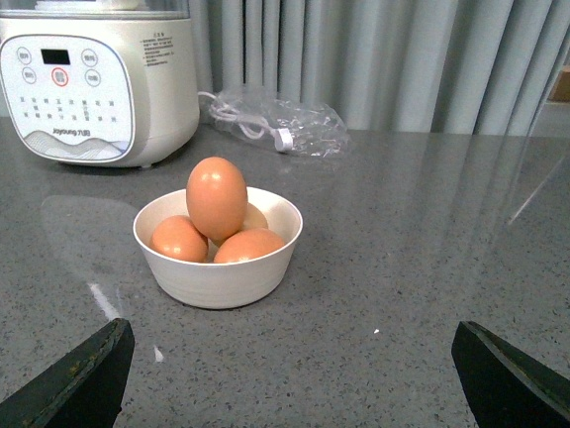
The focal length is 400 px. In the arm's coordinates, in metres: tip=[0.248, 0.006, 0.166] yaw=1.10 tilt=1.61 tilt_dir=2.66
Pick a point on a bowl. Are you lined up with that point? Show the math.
Bowl: pixel (219, 283)
Going straight down, the gripper lands: below the image
Gap right in the image ≈ -0.031 m
Gap up in the image ≈ 0.129 m
Image right, in the arm's axes = (cos(yaw), sin(yaw)) = (cos(1.10), sin(1.10)) = (0.454, 0.891)
Image up, in the arm's axes = (-sin(yaw), cos(yaw)) = (-0.891, 0.454)
Move = gap right · image right + gap up · image up = -0.031 · (0.454, 0.891) + 0.129 · (-0.891, 0.454) = (-0.129, 0.031) m
Target = tip + move = (0.248, 0.006) + (-0.129, 0.031) = (0.119, 0.037) m
Length of the move = √((-0.129)² + 0.031²) = 0.133 m
Lined up (within 0.02 m)? 0.133 ≥ 0.02, so no
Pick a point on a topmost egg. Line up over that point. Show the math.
Topmost egg: pixel (217, 197)
Going straight down, the gripper lands: below the image
Gap right in the image ≈ -0.032 m
Gap up in the image ≈ 0.167 m
Image right, in the arm's axes = (cos(yaw), sin(yaw)) = (cos(1.10), sin(1.10)) = (0.454, 0.891)
Image up, in the arm's axes = (-sin(yaw), cos(yaw)) = (-0.891, 0.454)
Move = gap right · image right + gap up · image up = -0.032 · (0.454, 0.891) + 0.167 · (-0.891, 0.454) = (-0.163, 0.047) m
Target = tip + move = (0.248, 0.006) + (-0.163, 0.047) = (0.085, 0.053) m
Length of the move = √((-0.163)² + 0.047²) = 0.170 m
Lined up before the move (within 0.02 m)? 0.170 ≥ 0.02, so no
